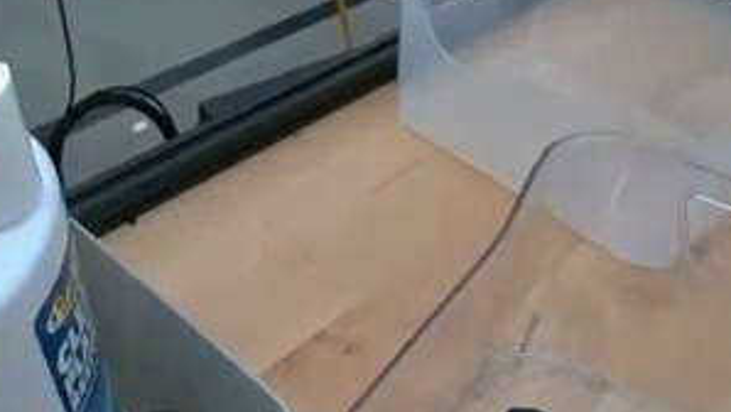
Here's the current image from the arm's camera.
What's the camera's distance to pixel (74, 310)?
Close to 18.1 cm.
whether pixel (89, 192) is farther from the viewer than pixel (585, 6)
no
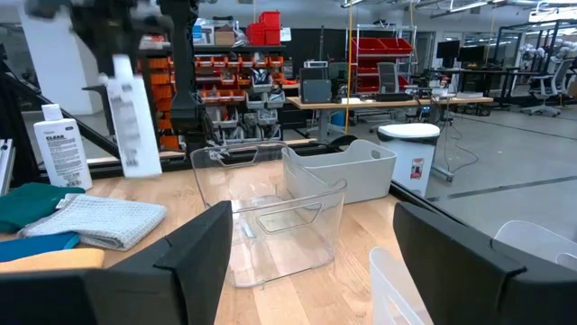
What's the camera's distance to pixel (454, 51)?
Close to 417.8 cm.
whether pixel (269, 62) is farther from the viewer than pixel (514, 25)
no
